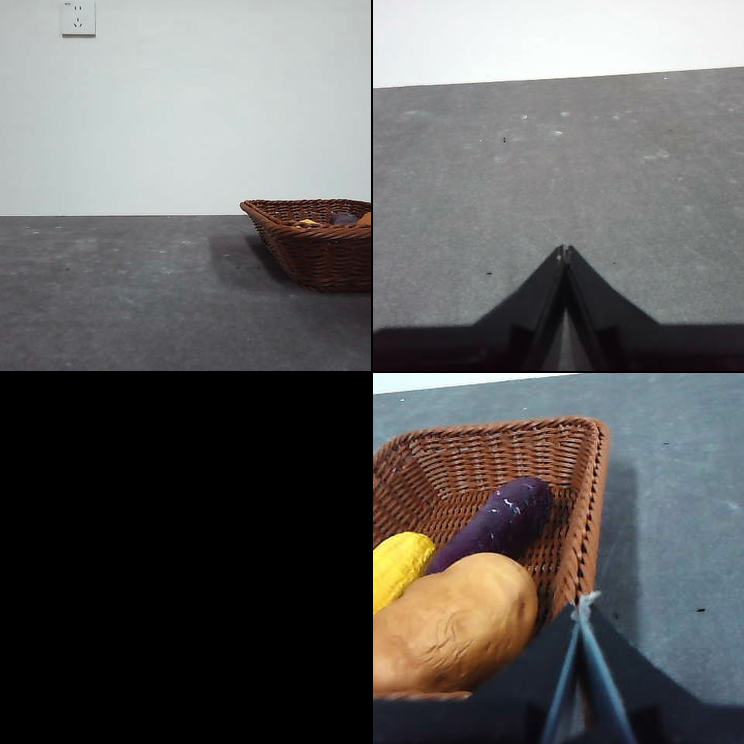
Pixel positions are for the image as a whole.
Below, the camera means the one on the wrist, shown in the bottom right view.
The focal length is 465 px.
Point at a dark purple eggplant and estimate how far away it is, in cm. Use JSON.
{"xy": [495, 522], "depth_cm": 30.3}
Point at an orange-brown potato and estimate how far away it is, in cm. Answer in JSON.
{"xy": [449, 622], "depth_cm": 20.9}
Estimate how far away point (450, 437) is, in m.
0.407
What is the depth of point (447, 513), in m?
0.399
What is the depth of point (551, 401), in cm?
63.0
